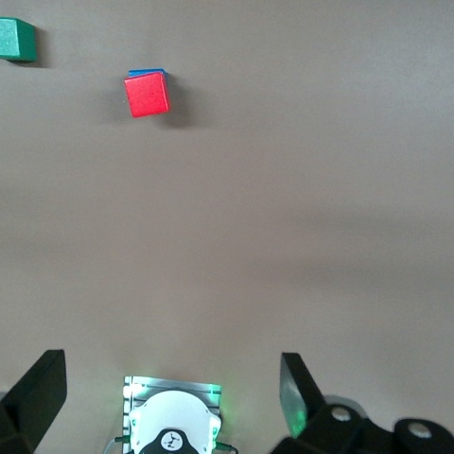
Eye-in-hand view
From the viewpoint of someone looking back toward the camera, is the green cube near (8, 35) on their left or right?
right
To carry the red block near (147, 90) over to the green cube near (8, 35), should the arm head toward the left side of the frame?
yes
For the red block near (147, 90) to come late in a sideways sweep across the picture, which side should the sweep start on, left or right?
right
